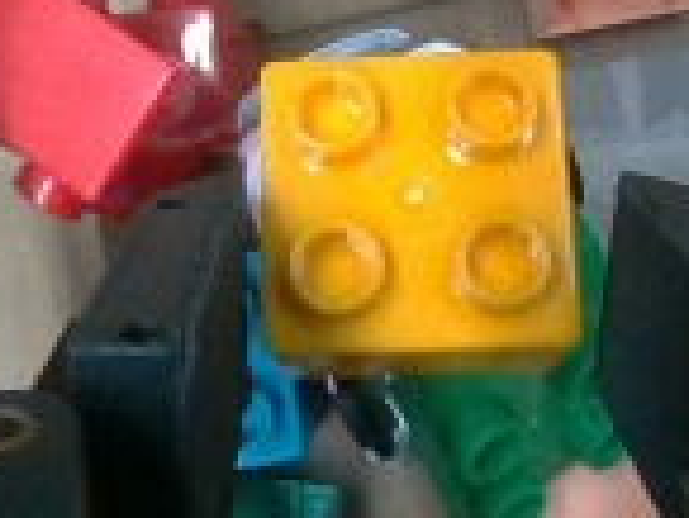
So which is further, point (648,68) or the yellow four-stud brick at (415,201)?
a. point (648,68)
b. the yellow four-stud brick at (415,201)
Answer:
a
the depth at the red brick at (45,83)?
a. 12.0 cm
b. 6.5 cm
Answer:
a
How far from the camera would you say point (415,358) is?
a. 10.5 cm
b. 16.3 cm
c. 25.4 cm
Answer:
a
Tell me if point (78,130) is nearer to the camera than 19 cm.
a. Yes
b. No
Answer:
a
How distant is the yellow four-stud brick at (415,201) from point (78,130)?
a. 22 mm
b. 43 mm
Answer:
b
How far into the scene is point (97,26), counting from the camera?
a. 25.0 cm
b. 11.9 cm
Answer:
b
